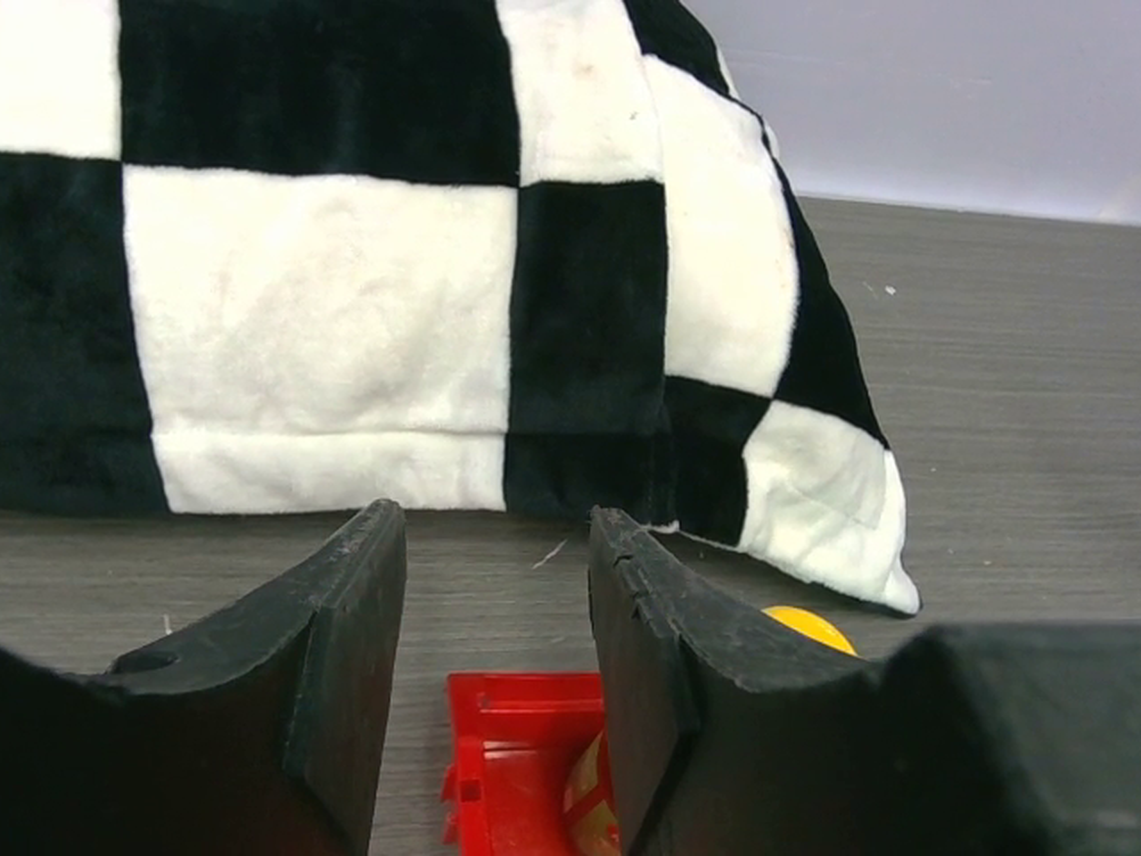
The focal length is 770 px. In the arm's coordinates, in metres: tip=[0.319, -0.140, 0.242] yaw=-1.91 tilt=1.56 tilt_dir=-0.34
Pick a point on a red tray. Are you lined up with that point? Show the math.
Red tray: at (526, 714)
Spot straight below the gripper: (412, 815)
Gap right in the picture ≈ 0.042 m
Gap up in the picture ≈ 0.030 m
Picture right, in the arm's axes = (cos(yaw), sin(yaw)) = (cos(-1.91), sin(-1.91)) = (-0.333, -0.943)
Picture up, in the arm's axes = (-sin(yaw), cos(yaw)) = (0.943, -0.333)
Move = gap right · picture right + gap up · picture up = 0.042 · (-0.333, -0.943) + 0.030 · (0.943, -0.333) = (0.014, -0.050) m
Goal = tip + move = (0.319, -0.140) + (0.014, -0.050) = (0.333, -0.190) m
Distance to move = √(0.014² + (-0.050)²) = 0.052 m
Lined up (within 0.02 m)? 0.052 ≥ 0.02, so no
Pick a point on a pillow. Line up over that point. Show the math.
Pillow: at (205, 257)
Spot straight below the gripper: (412, 815)
Gap right in the picture ≈ -0.098 m
Gap up in the picture ≈ 0.148 m
Picture right, in the arm's axes = (cos(yaw), sin(yaw)) = (cos(-1.91), sin(-1.91)) = (-0.333, -0.943)
Picture up, in the arm's axes = (-sin(yaw), cos(yaw)) = (0.943, -0.333)
Move = gap right · picture right + gap up · picture up = -0.098 · (-0.333, -0.943) + 0.148 · (0.943, -0.333) = (0.172, 0.043) m
Goal = tip + move = (0.319, -0.140) + (0.172, 0.043) = (0.491, -0.097) m
Distance to move = √(0.172² + 0.043²) = 0.177 m
Lined up before the move (within 0.02 m)? 0.177 ≥ 0.02, so no
